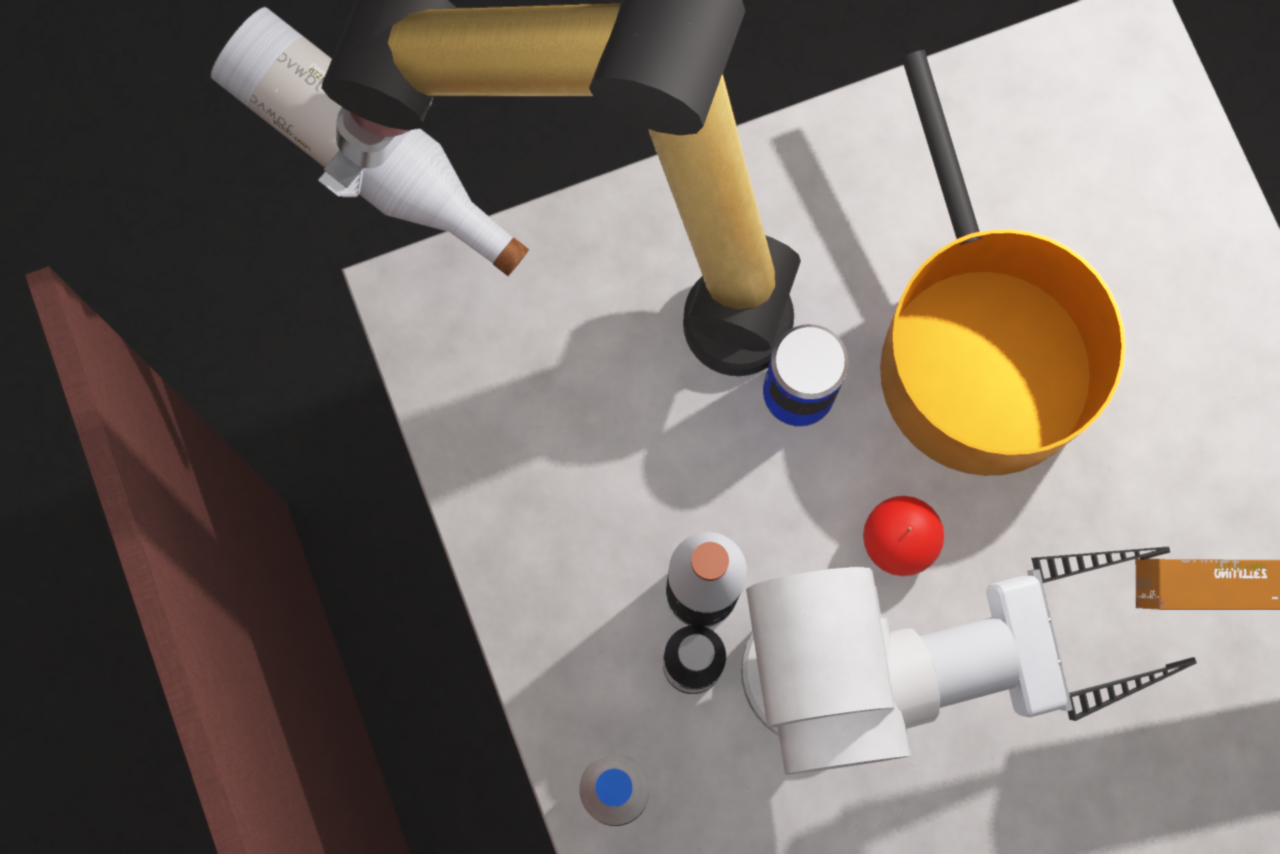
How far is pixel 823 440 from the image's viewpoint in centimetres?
180.9

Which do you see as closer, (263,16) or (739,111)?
(263,16)

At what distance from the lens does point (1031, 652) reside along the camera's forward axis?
1563 millimetres

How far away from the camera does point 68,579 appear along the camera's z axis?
2.67 m

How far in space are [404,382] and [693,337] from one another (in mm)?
268

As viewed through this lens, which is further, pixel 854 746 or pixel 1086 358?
pixel 1086 358

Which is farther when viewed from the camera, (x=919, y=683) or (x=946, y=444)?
(x=946, y=444)

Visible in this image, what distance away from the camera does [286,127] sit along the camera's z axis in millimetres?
1677

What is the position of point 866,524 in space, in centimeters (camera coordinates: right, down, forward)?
(19.9, 8.6, 175.2)

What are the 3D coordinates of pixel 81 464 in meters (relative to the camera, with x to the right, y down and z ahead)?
(-0.760, 0.051, 2.707)

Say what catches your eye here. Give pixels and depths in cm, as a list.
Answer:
- pot (995, 332): 182.6 cm

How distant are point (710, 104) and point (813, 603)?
1.353 ft

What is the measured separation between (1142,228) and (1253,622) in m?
0.38

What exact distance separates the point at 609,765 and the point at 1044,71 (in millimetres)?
779

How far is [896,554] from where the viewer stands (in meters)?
1.73

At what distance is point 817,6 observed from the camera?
112.14 inches

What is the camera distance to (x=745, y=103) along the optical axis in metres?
2.82

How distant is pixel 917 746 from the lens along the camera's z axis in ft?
5.75
